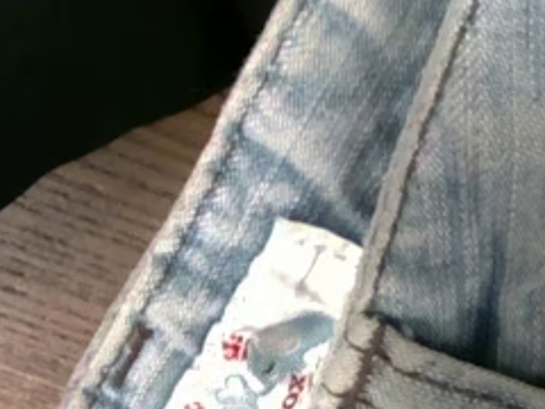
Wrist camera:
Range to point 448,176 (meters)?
0.11 m
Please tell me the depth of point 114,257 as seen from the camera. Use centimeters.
13 cm
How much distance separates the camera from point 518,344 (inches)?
4 in
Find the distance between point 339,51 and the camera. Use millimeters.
100 mm
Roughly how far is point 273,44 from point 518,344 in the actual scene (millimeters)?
60 mm
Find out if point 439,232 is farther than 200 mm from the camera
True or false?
false
